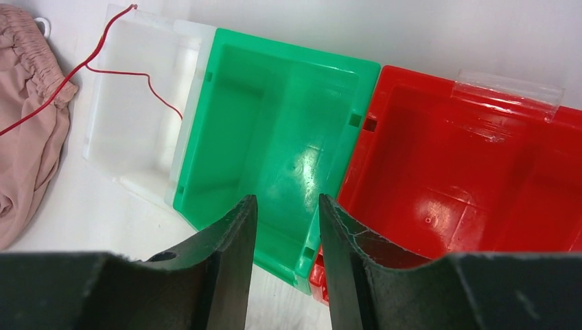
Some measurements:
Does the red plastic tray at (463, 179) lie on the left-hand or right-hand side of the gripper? Right.
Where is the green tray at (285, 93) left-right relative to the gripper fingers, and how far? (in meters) 0.002m to the left.
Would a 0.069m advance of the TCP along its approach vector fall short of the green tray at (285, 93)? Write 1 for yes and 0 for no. 1
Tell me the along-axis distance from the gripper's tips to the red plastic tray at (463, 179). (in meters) 0.052m.
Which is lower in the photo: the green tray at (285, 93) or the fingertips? The fingertips.
